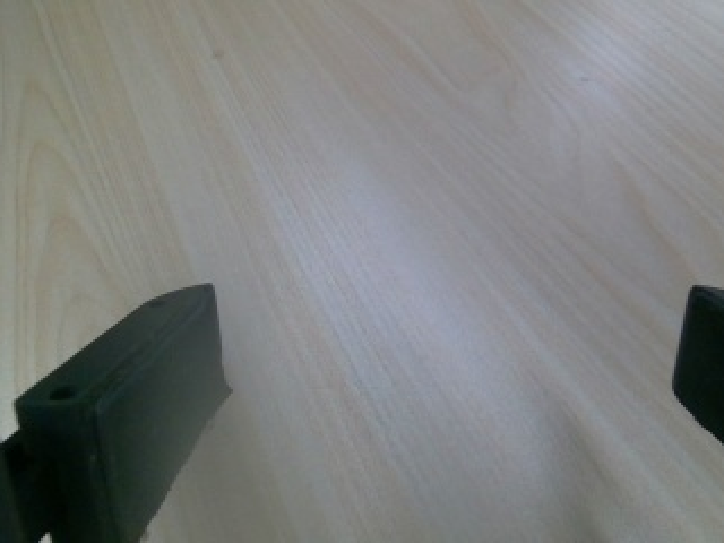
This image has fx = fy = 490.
Query: distance camera pixel (713, 170)
Result: 16.8 centimeters
Query: Need depth of pixel (673, 485) from the camera.
Result: 11.8 centimeters
Query: How far from the camera would you say pixel (44, 338) is?
Result: 16.0 centimeters
